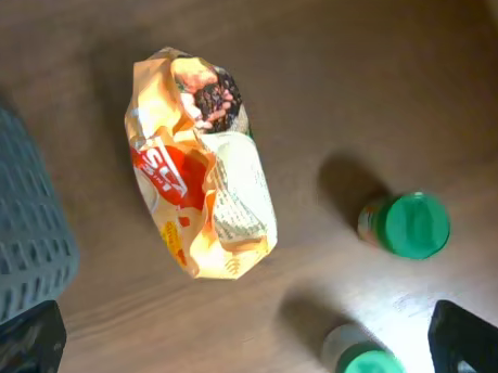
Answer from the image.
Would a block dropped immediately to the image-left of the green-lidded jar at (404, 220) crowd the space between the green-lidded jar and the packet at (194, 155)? yes
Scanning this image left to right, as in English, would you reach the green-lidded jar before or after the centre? after
